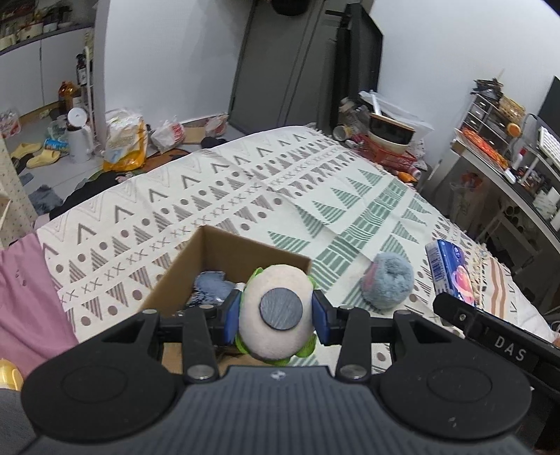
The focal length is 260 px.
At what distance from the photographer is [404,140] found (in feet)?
2.362

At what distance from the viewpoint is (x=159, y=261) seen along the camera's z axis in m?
0.378

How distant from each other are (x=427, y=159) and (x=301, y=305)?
46.71 inches

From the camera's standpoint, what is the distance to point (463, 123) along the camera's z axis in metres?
0.735

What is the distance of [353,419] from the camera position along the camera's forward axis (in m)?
0.043

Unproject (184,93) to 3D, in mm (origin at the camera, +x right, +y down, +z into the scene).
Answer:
(-547, -824, 1314)

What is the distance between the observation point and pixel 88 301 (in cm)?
29.4

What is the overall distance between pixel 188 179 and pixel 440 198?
1029 mm

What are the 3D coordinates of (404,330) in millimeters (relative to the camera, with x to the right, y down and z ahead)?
(44, 34, 79)

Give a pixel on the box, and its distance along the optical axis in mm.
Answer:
[182,277], 304 mm

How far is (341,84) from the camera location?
0.818m

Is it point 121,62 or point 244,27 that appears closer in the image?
point 121,62

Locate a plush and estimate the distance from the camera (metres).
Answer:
[275, 312], 0.125 metres

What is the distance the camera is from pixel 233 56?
4.514 ft

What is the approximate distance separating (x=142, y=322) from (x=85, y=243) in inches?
15.16

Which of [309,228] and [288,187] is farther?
[288,187]

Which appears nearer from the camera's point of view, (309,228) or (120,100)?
(309,228)

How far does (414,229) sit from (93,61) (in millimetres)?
1605

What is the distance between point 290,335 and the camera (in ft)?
0.400
